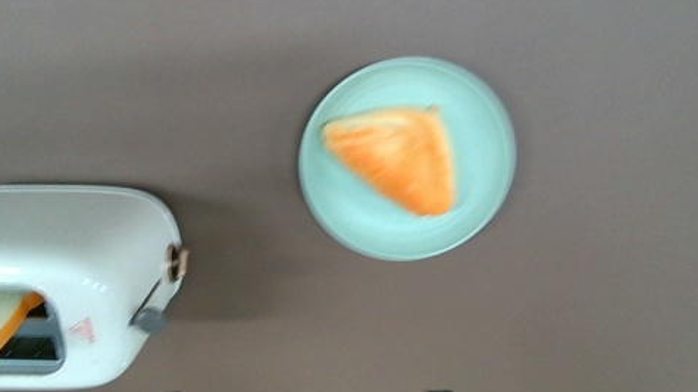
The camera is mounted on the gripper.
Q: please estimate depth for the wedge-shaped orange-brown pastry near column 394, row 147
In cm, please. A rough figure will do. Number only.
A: 51
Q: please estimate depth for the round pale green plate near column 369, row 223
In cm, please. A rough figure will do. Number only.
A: 58
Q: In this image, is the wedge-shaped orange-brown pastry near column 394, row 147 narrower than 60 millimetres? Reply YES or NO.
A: NO
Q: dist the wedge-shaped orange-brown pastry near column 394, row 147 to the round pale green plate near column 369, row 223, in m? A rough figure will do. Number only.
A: 0.10
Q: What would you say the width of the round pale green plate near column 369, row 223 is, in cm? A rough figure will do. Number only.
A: 21
